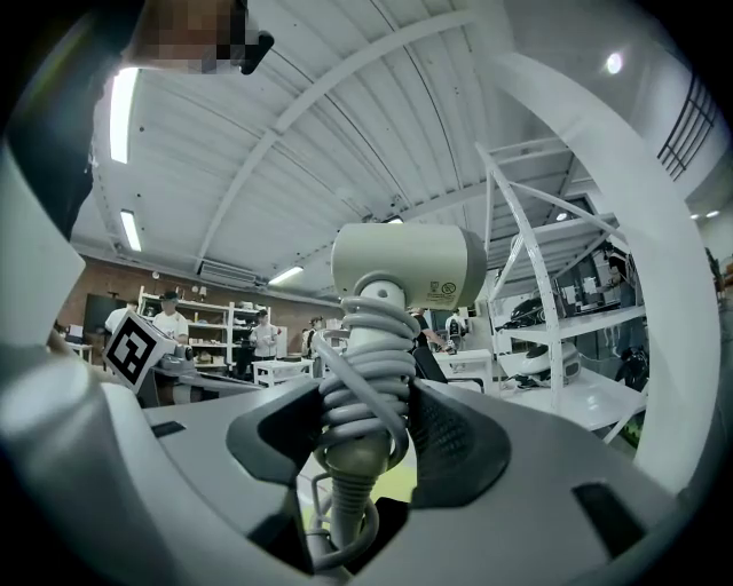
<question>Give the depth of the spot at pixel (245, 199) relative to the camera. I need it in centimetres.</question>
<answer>I'd say 186.9 centimetres.</answer>
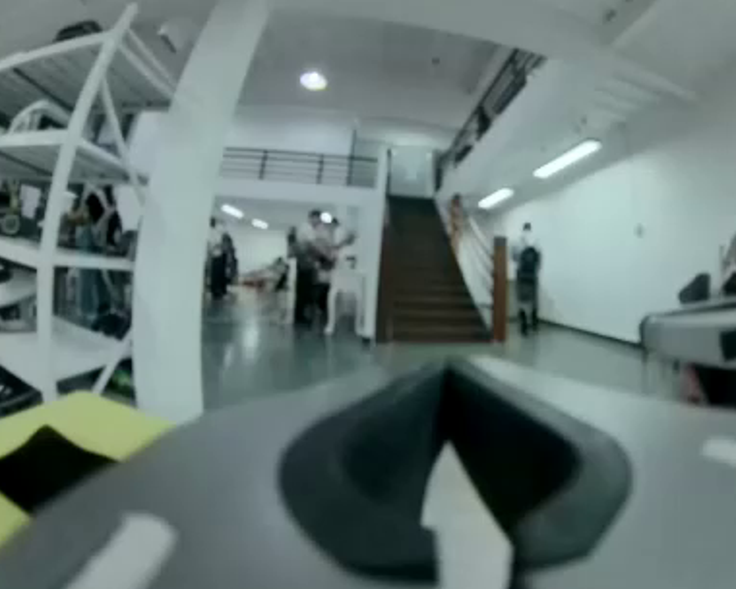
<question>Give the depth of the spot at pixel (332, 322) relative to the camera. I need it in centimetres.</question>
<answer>I'd say 351.9 centimetres.</answer>
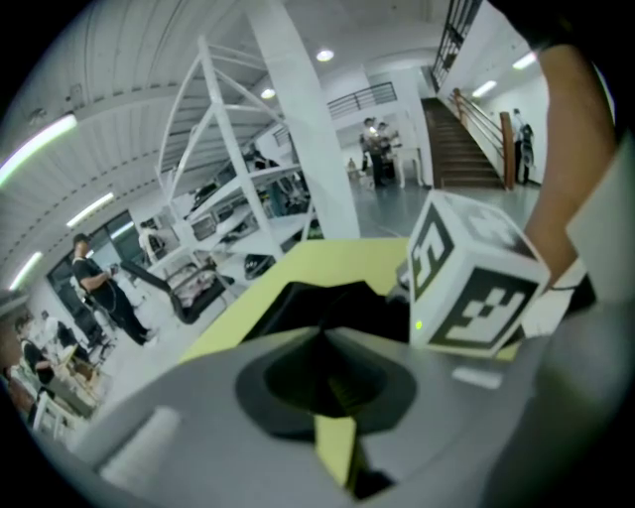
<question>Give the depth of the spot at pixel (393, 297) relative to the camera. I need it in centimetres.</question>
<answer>I'd say 17.1 centimetres.</answer>
